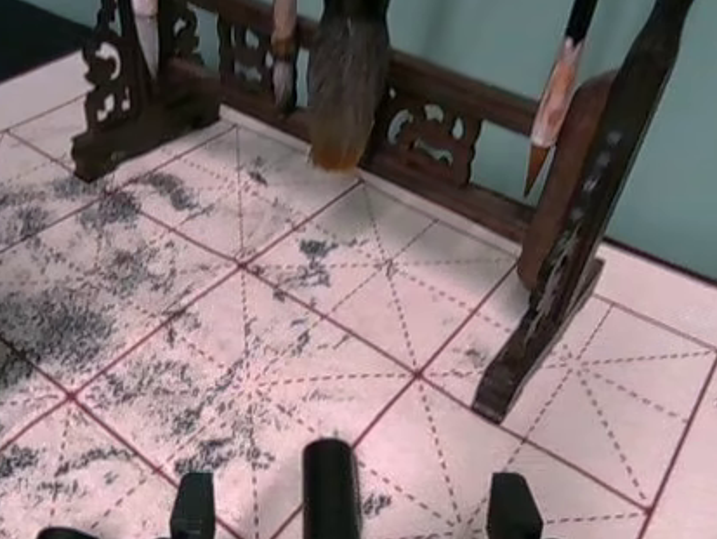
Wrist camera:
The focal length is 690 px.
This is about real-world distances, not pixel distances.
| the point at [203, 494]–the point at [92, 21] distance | 48.3 centimeters |
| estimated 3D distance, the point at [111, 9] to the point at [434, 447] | 26.2 centimeters |
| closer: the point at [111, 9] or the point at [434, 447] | The point at [434, 447] |
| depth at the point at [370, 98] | 27.1 centimeters |
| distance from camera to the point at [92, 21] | 53.0 centimeters |
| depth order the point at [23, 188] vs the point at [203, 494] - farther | The point at [23, 188] |
